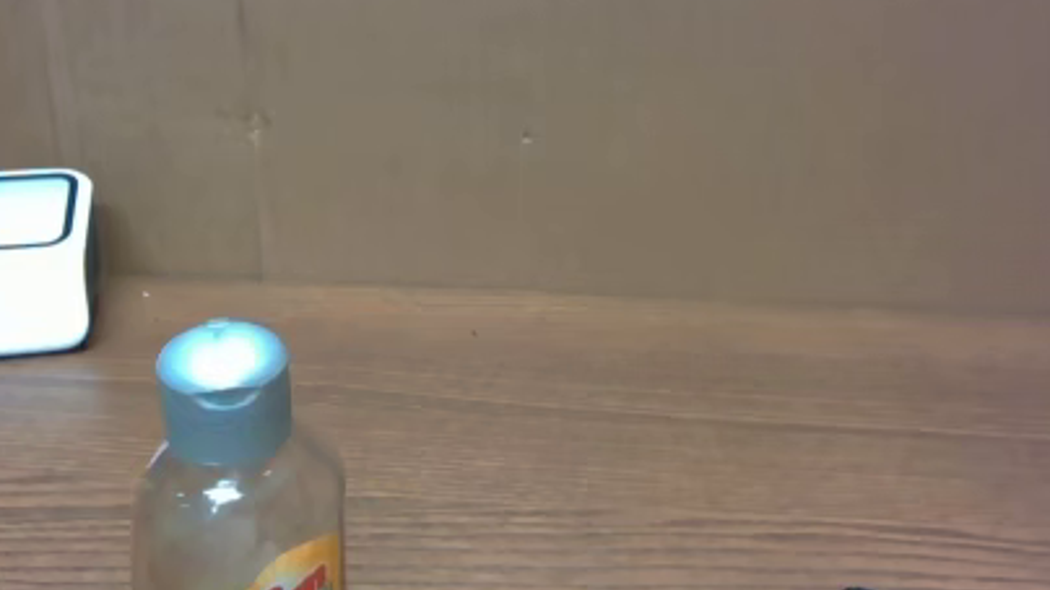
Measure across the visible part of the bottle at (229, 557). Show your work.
True size ≈ 5.4 cm
Opposite edges: (130, 563), (340, 551)
Size in pixels = sqrt((340 - 130)^2 + (563 - 551)^2) = 210 px
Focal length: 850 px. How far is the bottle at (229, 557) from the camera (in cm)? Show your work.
Depth = focal length * true size / size in pixels = 850 * 5.4 / 210 = 21.9 cm
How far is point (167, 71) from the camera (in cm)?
58.8
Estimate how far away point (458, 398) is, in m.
0.49
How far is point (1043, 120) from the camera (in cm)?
54.4
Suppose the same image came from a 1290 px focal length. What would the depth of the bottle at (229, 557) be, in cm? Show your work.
Depth = focal length * true size / size in pixels = 1290 * 5.4 / 210 = 33.2 cm
